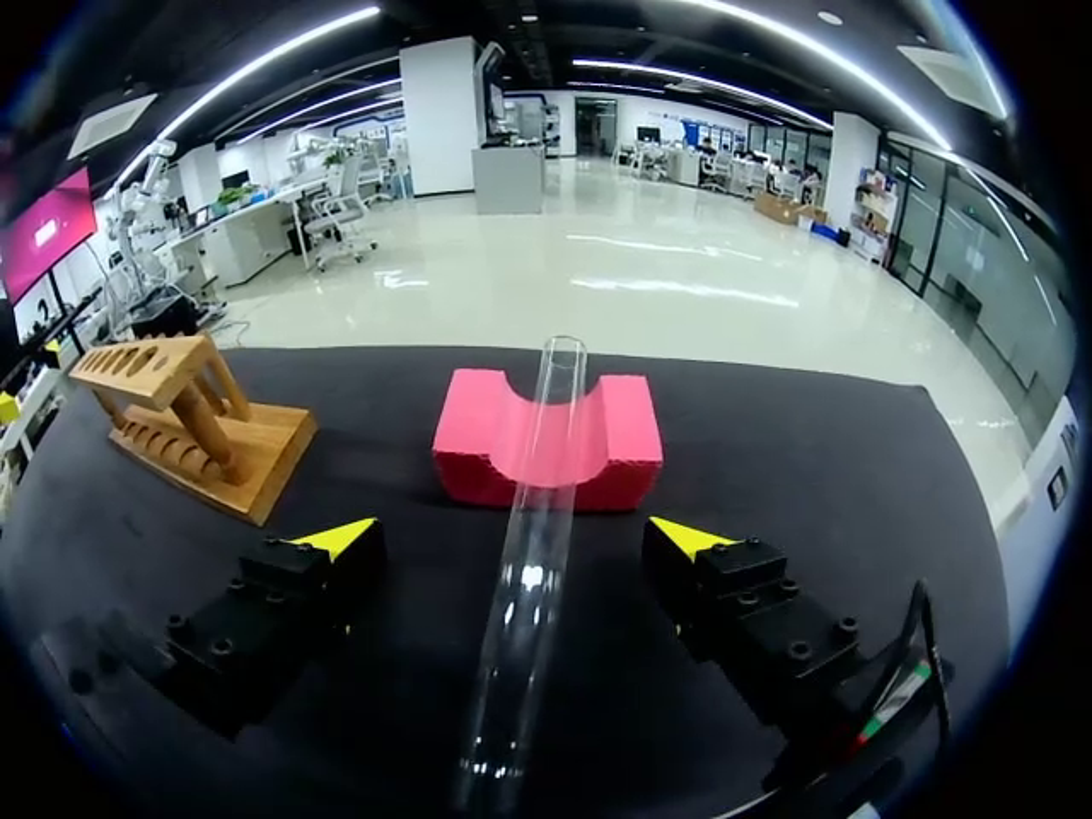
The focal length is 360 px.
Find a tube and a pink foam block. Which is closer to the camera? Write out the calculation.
Tube: at (517, 644), depth ≈ 9.7 cm
Pink foam block: at (487, 418), depth ≈ 12.9 cm
Comparison: 9.7 < 12.9
Closer to the camera: tube
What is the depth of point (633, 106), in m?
4.531
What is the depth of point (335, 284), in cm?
227.8
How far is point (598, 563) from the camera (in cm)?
12.3
